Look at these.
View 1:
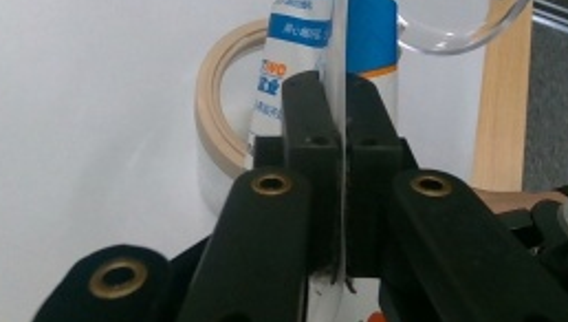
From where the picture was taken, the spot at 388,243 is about 8 cm away.
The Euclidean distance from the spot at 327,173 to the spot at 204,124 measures 11 cm.
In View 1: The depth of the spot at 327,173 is 9 cm.
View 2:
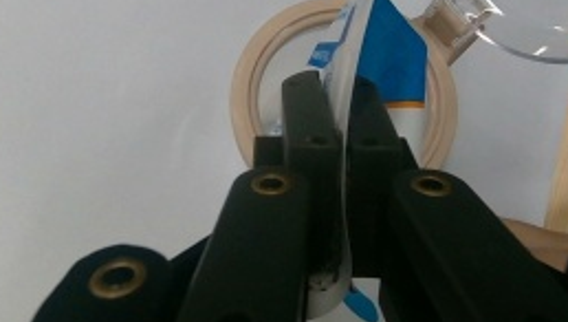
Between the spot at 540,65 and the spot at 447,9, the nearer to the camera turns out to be the spot at 447,9.
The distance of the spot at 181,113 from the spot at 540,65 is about 20 cm.
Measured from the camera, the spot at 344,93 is 10 cm away.
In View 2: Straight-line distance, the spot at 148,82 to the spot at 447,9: 16 cm.
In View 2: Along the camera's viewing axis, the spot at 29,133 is 25 cm out.
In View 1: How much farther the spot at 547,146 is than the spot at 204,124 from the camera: 89 cm.
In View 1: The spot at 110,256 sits 7 cm from the camera.
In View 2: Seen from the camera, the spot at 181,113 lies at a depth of 26 cm.
